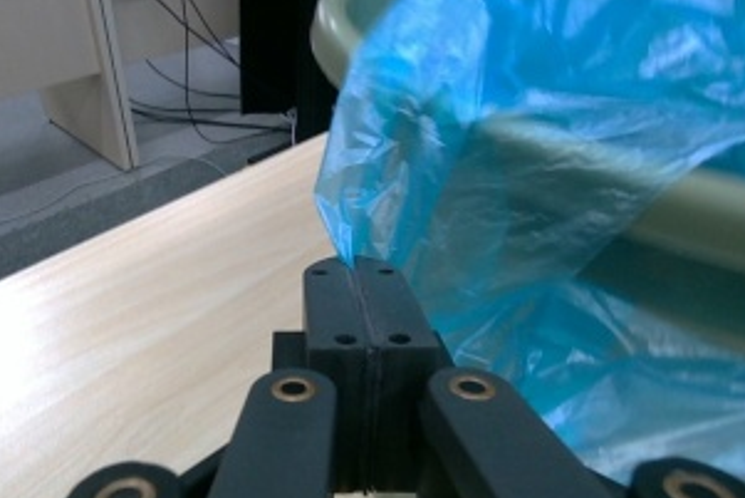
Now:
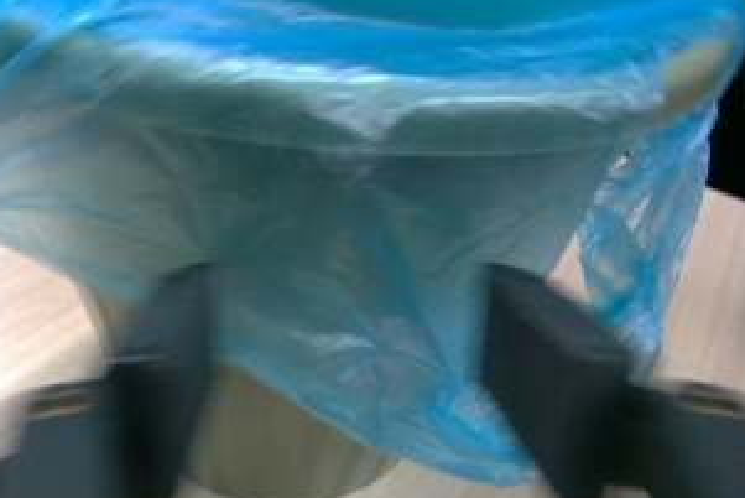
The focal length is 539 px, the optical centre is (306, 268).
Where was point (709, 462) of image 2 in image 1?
on the gripper
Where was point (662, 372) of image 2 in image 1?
out of view
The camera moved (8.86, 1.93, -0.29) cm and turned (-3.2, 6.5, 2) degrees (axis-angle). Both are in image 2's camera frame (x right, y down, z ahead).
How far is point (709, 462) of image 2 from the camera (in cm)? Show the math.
Same point in image 1: it moves with the camera, so can't triangulate
Depth by eye ≈ 5.7 cm
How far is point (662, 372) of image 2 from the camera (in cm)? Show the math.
Same point in image 1: out of view, so can't triangulate
Depth by eye ≈ 30.7 cm
